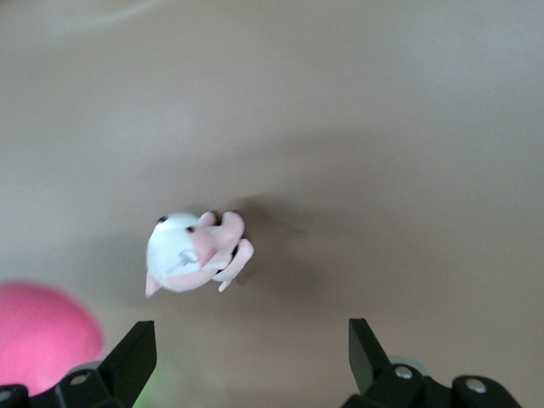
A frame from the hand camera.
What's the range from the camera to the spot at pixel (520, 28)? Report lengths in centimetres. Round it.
Its depth is about 37 cm.
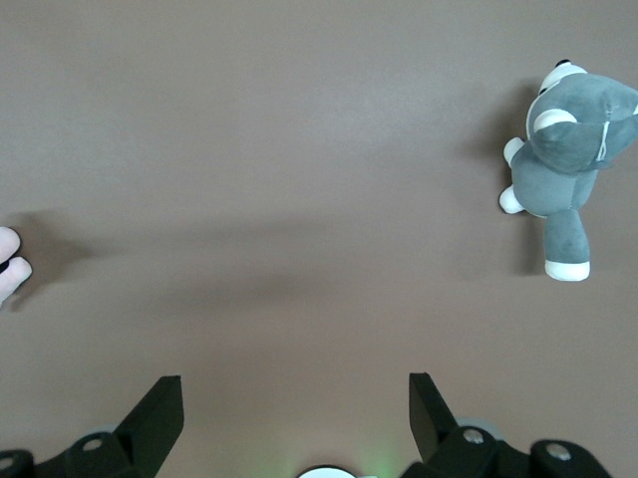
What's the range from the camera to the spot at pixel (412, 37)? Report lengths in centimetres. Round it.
Its depth is about 54 cm.
